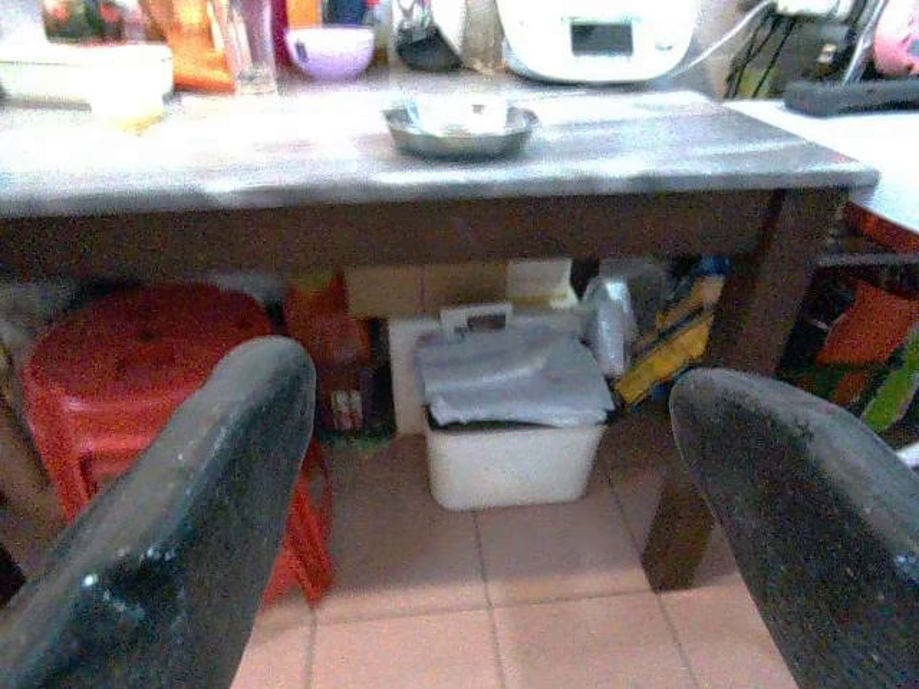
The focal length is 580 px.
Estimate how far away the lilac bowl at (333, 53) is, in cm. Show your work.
Actual size: about 12.3 cm
Edge pixels: (289, 53), (372, 53)
Apparent size = 372 - 289 = 83 px
Distance from the camera = focal length * actual size / apparent size = 580 * 12.3 / 83 = 86.0 cm
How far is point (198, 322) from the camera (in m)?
0.77
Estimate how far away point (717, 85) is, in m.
1.14
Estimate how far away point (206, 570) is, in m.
0.06
